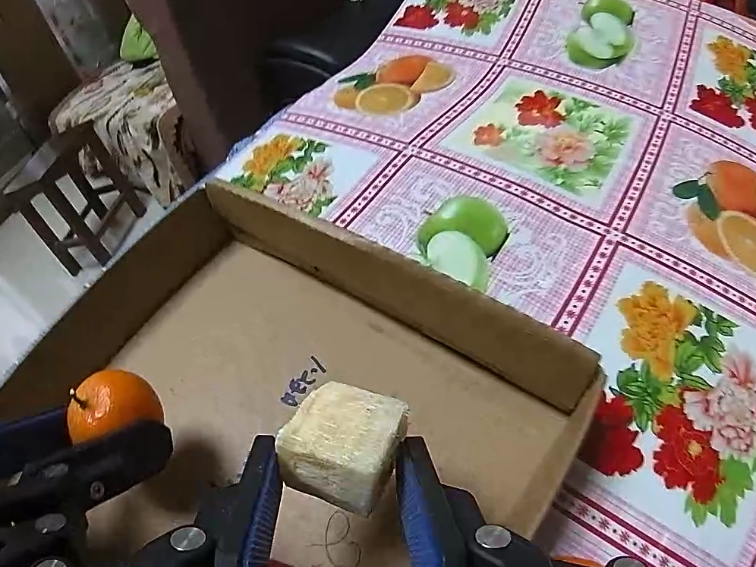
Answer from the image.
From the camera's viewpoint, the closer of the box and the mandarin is the mandarin.
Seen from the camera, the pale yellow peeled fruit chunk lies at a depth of 10.6 cm.
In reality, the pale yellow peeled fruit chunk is 2.8 cm wide.
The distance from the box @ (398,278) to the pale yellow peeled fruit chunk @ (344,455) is 8.5 cm.
